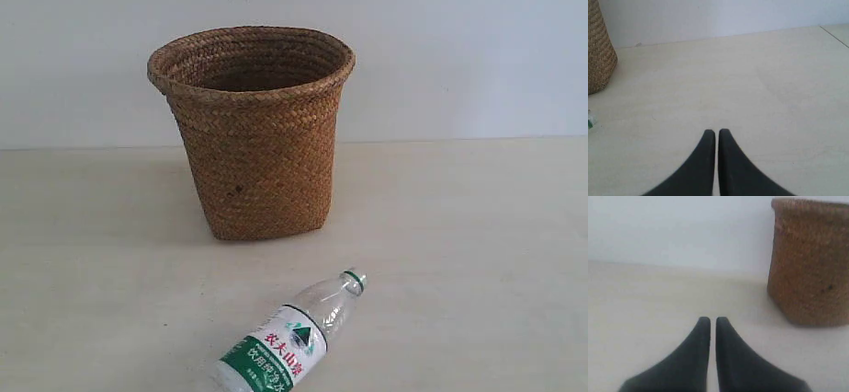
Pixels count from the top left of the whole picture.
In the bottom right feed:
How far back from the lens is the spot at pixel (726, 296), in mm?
551
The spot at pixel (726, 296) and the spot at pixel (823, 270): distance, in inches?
9.3
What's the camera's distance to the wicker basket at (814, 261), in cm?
41.1
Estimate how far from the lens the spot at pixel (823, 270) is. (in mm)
412
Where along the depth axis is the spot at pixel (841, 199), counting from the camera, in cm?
57.4
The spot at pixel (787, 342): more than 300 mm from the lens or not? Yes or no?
Yes.
